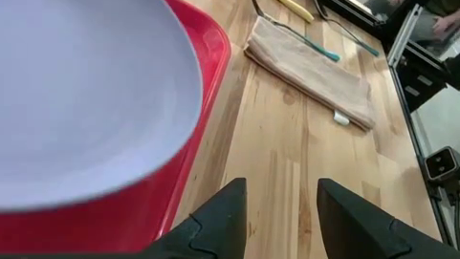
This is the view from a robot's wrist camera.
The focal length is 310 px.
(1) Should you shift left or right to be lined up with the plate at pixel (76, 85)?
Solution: Left
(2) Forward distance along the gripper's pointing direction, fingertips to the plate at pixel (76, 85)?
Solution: Roughly 91 mm
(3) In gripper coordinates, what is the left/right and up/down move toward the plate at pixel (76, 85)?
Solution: 121 mm left, then 23 mm up
